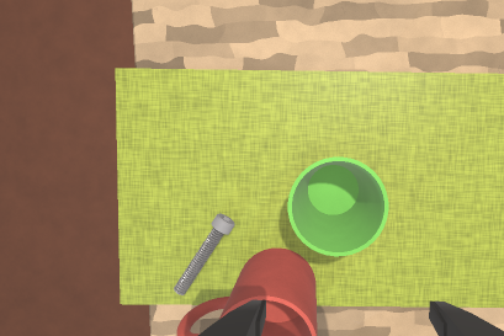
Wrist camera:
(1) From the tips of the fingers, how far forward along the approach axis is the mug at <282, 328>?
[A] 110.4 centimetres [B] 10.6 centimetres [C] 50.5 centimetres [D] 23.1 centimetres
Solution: [D]
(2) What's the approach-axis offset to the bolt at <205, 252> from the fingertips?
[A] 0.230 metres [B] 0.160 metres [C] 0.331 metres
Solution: [A]
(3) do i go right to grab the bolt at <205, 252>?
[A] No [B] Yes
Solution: [A]
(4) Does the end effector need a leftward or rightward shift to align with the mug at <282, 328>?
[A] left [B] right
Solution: [A]
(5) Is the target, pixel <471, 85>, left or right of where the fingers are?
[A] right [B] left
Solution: [A]
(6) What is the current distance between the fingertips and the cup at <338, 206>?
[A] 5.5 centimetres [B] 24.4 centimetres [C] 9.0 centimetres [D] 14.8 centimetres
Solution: [B]
